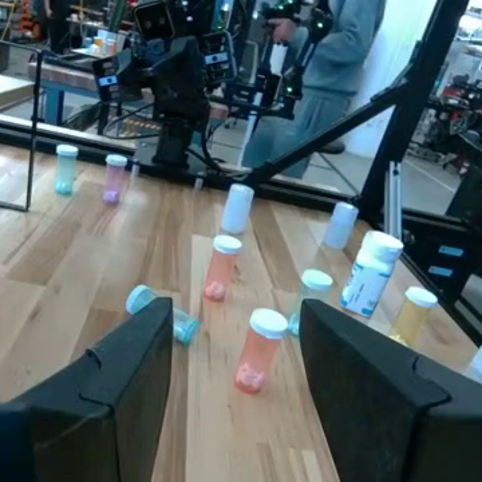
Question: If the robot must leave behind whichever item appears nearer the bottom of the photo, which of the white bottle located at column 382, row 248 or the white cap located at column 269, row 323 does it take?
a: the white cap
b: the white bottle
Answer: b

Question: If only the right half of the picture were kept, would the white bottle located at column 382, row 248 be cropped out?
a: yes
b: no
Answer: b

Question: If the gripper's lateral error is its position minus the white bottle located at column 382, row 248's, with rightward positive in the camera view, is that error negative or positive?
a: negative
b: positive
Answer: a

